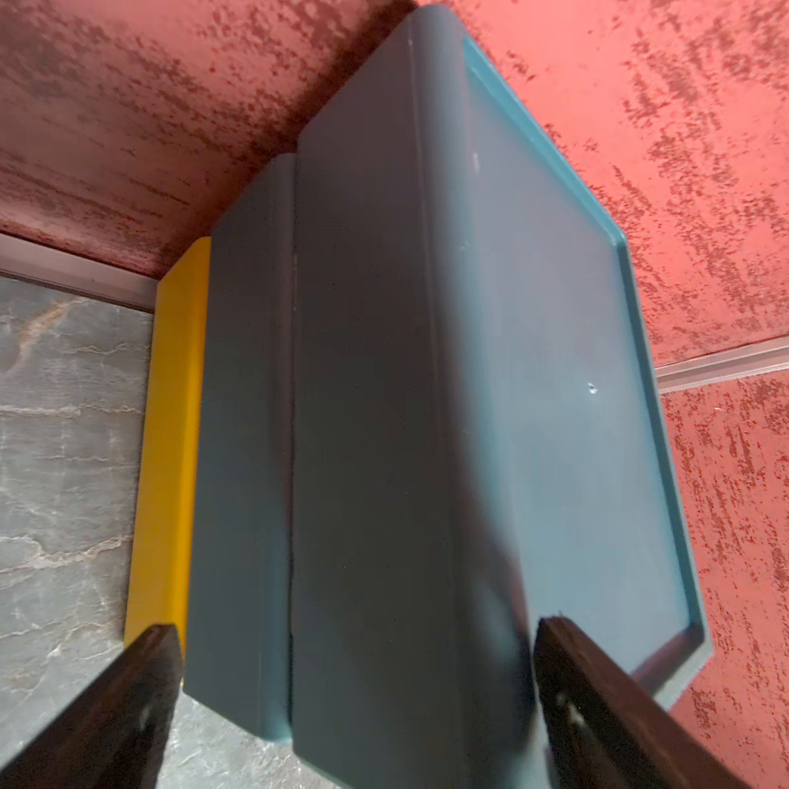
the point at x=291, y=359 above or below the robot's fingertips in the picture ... above
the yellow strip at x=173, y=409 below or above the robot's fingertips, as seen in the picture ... above
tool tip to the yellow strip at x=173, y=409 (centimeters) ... 16.7
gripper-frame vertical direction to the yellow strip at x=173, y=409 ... down
